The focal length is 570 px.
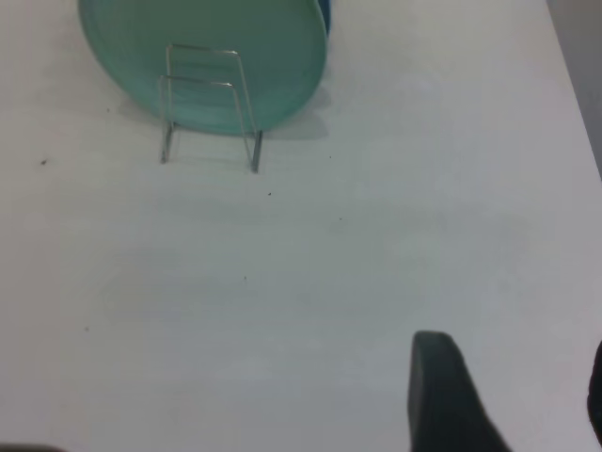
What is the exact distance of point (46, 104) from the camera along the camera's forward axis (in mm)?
564

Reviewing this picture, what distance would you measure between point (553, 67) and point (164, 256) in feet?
1.472

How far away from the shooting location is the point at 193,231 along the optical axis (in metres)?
0.493

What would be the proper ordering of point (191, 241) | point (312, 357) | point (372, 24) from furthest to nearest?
point (372, 24) → point (191, 241) → point (312, 357)

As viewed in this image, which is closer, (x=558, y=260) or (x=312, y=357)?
(x=312, y=357)

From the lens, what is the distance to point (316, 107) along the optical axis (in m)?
0.572

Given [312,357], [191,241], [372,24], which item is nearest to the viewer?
[312,357]

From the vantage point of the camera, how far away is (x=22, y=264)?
1.550 ft

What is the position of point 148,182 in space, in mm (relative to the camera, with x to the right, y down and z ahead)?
(-134, -44, 519)

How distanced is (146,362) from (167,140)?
216 millimetres

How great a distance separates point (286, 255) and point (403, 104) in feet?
0.695

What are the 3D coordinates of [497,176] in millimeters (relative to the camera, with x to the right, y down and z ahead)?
(186, -50, 533)

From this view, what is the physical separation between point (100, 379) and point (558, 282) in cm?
37.1

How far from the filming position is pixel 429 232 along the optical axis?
499mm

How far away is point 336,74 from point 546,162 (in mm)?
224

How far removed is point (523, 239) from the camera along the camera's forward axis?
0.498m

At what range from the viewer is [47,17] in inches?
24.77

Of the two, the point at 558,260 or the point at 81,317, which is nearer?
the point at 81,317

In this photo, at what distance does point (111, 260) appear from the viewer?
47.6 centimetres

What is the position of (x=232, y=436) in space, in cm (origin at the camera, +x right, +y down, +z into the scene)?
(-4.5, 14.5, 40.5)

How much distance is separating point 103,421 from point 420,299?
0.256 metres

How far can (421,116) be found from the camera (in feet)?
1.871
